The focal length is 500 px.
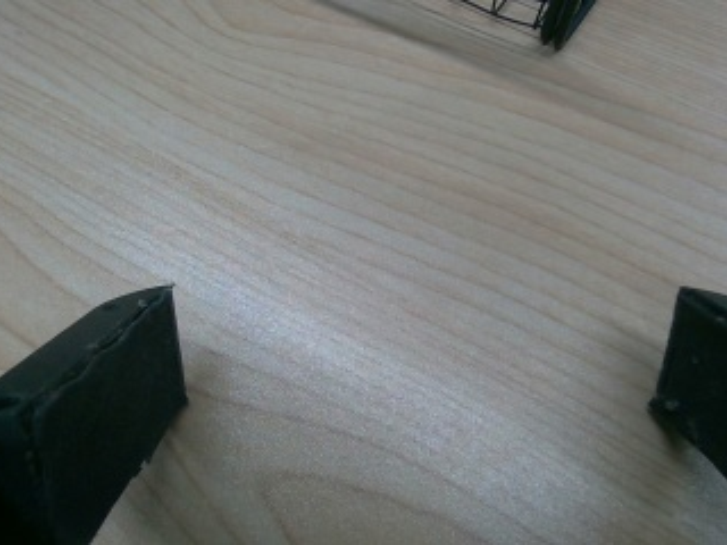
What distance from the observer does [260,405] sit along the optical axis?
0.096m

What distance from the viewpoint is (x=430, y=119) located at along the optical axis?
0.421 ft

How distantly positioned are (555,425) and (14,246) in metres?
0.122

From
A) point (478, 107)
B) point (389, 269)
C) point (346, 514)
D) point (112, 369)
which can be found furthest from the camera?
point (478, 107)

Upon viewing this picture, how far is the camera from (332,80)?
0.134m

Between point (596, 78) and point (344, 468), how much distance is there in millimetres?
121

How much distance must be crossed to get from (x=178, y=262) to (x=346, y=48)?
77mm

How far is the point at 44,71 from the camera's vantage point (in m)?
0.138

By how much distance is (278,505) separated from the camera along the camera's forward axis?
3.49 inches

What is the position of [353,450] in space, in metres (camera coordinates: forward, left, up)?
(0.092, 0.002, -0.033)

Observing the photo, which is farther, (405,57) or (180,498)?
(405,57)

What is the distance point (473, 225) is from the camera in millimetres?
114

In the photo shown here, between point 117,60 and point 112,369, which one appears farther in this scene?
point 117,60

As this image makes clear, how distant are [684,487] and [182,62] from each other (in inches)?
6.10

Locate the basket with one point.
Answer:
(548, 14)

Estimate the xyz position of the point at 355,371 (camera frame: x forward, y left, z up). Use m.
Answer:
(0.099, 0.002, -0.020)

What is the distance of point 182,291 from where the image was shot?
0.107 metres

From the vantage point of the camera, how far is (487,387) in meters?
0.097
